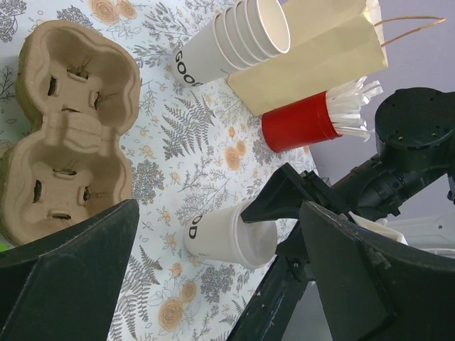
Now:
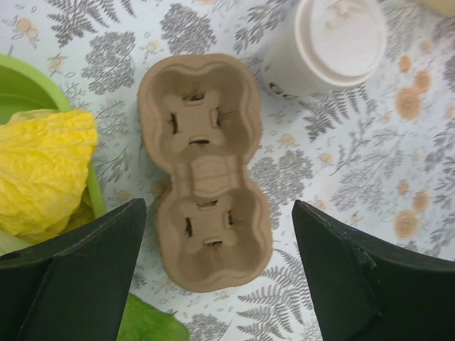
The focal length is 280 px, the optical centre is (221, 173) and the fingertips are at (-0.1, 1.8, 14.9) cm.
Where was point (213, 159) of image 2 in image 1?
[90, 119]
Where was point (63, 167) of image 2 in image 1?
out of view
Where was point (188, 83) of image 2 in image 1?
[81, 54]
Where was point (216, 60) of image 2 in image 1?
[113, 46]
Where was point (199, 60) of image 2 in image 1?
[99, 38]
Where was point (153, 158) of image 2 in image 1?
[31, 91]
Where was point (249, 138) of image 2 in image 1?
[127, 115]
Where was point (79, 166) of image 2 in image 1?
out of view
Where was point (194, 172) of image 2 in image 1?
[70, 121]
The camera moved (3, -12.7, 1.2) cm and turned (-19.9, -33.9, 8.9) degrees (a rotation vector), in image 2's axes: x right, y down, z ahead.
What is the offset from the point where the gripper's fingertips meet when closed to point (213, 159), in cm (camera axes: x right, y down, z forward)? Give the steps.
Match in image 1: (90, 119)
Lens distortion: small
Corrected for the turn = (90, 119) rotated by (19.9, 33.9, -8.9) degrees = (246, 25)
Parallax in y = 25 - 159 = -134 px
Pixels from centre = 25 - 173 = -148 px
Depth = (focal length × move down - pixels from centre × move ahead) / parallax = (280 × (-12.7) - (-148) × 1.2) / (-134) = (-3556 - (-177.6)) / (-134) = -3378.4 / (-134) = 25.2 cm
Right of the camera = (x - centre x) × depth / focal length = (213 - 221) × 25.2 / 280 = -0.7 cm
Down from the camera = (y - centre y) × depth / focal length = (159 - 173) × 25.2 / 280 = -1.3 cm
Offset = (right, down, depth) - fingertips = (-0.7, -1.3, 25.2) - (-0.1, 1.8, 14.9) = (-0.6, -3.1, 10.3) cm
Between the fingers? no
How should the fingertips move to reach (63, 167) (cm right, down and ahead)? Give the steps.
Match in image 1: out of view, so can't triangulate
Depth ≈ 16.7 cm
Right of the camera ≈ -9.6 cm
Down from the camera ≈ -0.3 cm
Offset = (right, down, depth) - fingertips = (-9.6, -0.3, 16.7) - (-0.1, 1.8, 14.9) = (-9.5, -2.1, 1.8) cm
Between the fingers? no
